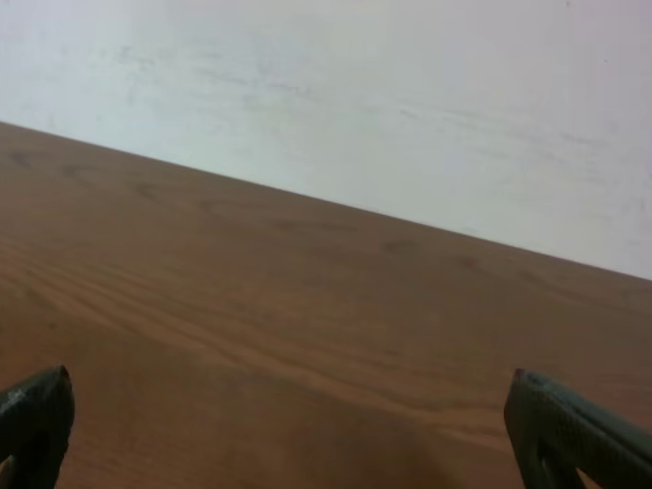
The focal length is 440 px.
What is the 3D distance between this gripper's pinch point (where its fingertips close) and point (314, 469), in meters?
0.208

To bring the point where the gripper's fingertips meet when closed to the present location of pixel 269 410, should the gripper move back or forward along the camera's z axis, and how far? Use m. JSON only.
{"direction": "forward", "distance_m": 0.210}

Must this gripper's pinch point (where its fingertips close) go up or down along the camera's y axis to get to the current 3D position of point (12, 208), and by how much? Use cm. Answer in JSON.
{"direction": "up", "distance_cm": 7.5}

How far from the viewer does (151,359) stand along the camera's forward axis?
32.1cm

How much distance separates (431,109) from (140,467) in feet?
1.614

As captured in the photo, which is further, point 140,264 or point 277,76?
point 277,76

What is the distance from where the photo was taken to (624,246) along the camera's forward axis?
0.589 m

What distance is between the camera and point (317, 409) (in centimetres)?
31.4

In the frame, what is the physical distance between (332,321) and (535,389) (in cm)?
32.2

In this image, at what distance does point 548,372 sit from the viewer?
40.1 cm

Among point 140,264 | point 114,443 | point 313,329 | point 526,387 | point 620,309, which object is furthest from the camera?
point 620,309

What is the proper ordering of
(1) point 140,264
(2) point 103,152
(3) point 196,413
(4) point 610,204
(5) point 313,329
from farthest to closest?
(2) point 103,152 → (4) point 610,204 → (1) point 140,264 → (5) point 313,329 → (3) point 196,413

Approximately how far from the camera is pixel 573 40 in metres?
0.501

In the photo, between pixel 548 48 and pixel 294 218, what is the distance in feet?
1.142

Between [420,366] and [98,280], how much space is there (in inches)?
11.60

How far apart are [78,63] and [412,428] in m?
0.657

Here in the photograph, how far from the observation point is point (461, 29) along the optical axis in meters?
0.515

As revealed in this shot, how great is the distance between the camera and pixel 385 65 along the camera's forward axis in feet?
1.794

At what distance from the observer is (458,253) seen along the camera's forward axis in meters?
0.574

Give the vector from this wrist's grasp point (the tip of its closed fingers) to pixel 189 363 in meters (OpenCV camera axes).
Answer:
(-0.095, 0.056, 0.231)

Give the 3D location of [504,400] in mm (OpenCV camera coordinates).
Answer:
(141, 123, 362)

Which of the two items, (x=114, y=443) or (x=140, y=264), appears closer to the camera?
(x=114, y=443)

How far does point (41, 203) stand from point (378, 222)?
42.1cm

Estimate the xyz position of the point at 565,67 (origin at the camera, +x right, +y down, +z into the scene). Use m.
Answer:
(0.267, -0.199, 0.513)

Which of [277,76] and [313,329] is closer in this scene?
[313,329]

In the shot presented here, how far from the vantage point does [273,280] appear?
442 mm

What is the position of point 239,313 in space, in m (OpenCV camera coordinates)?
(-0.077, 0.061, 0.389)
